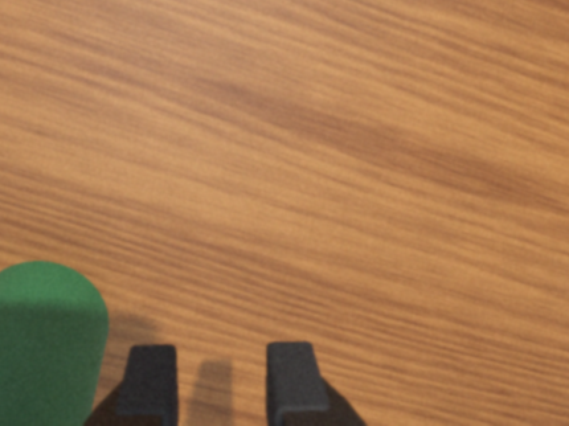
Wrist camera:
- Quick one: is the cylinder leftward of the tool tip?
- Yes.
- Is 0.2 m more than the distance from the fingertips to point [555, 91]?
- Yes.
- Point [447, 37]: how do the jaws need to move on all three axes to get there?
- 0.065 m to the right, 0.061 m up, 0.077 m forward.
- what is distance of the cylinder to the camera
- 0.140 m.
